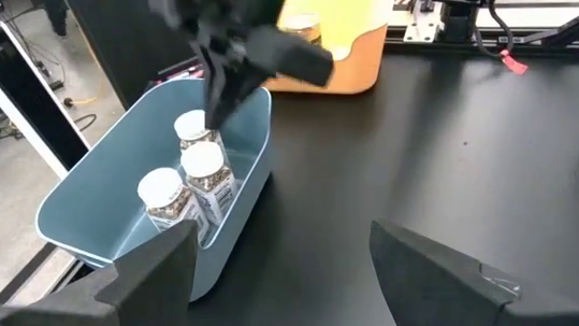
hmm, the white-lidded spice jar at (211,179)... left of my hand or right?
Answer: Confirmed: left.
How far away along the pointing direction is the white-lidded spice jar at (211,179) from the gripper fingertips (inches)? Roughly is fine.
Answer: Roughly 11 in.
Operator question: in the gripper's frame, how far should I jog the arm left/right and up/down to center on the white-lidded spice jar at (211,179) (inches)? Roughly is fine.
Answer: You'd move 2 in left and 3 in down.
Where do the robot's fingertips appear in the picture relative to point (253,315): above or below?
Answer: The robot's fingertips appear above point (253,315) in the picture.
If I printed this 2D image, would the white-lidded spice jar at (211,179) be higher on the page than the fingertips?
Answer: Yes.
